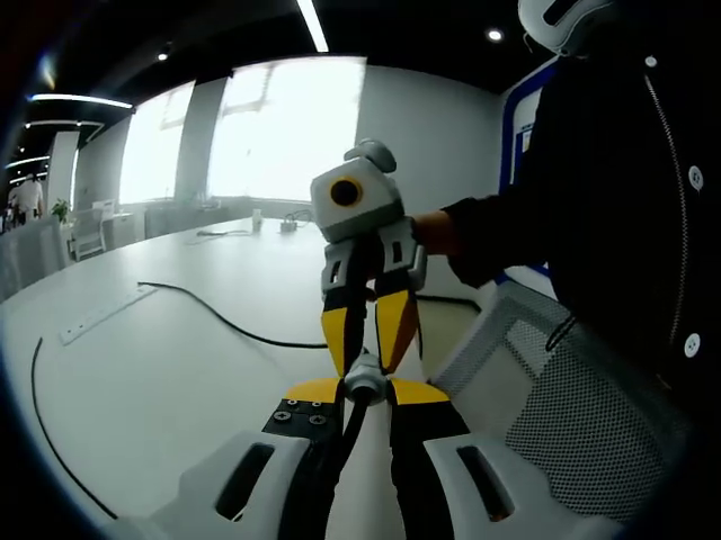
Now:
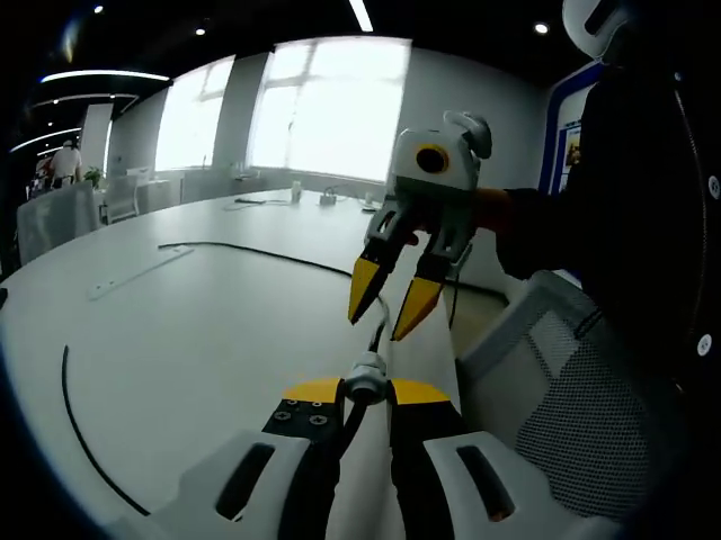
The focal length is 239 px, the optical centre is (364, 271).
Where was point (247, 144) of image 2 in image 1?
[207, 174]
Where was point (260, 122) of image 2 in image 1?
[220, 150]
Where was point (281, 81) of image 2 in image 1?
[239, 107]
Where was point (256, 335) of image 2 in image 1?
[228, 374]
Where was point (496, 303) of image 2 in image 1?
[468, 310]
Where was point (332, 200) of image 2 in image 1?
[293, 227]
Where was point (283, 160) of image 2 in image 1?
[243, 188]
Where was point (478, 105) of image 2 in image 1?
[434, 117]
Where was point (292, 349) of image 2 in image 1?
[266, 385]
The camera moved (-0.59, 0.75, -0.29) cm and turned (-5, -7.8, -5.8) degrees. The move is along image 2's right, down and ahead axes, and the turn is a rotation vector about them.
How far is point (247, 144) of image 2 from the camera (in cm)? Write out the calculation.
Same point in image 1: (207, 174)
Lens distortion: too large to triangulate
Depth ~ 242.5 cm
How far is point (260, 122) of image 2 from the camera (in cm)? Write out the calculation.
Same point in image 1: (220, 150)
Lens distortion: too large to triangulate
Depth ~ 235.3 cm
